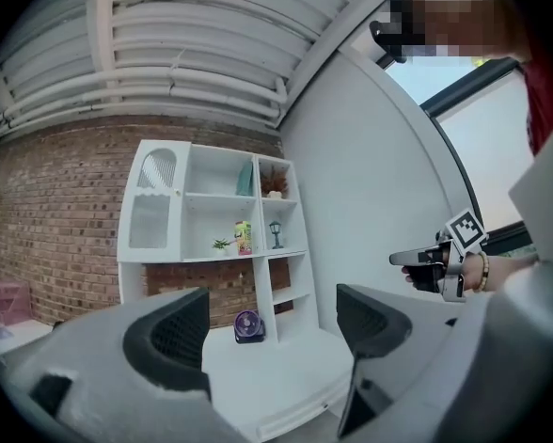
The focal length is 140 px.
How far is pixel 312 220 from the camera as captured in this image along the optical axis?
111.7 cm

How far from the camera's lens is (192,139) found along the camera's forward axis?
102.9 cm

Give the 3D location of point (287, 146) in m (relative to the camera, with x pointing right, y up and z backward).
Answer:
(0.120, 0.825, -1.440)

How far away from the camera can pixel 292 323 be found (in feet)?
2.813

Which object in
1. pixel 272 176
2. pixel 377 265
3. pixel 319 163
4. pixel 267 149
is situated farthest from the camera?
pixel 267 149

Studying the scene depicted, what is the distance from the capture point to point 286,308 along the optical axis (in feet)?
3.168

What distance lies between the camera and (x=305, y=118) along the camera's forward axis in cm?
117.0

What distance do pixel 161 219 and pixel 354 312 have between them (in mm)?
739

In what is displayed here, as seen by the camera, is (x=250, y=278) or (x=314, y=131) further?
(x=314, y=131)

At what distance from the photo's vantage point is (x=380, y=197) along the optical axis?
2.172 feet

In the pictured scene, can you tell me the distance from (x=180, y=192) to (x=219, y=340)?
84.8 centimetres

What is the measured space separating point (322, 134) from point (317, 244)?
0.874 m

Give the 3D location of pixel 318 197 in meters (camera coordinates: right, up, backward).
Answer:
(0.324, 0.189, -1.066)

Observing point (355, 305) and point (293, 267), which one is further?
point (293, 267)

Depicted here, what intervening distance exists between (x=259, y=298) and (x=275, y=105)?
1689 millimetres

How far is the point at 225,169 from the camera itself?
3.145 feet

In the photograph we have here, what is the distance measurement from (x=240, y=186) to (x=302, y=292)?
0.768 m

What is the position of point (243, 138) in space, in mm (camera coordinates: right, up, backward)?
(-337, 839, -1292)

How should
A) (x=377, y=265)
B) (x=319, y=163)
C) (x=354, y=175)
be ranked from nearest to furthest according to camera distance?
(x=377, y=265), (x=354, y=175), (x=319, y=163)

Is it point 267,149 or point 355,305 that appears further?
point 267,149

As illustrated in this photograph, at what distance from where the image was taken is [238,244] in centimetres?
71.4

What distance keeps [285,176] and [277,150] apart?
588mm

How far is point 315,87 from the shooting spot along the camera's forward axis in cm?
101.7
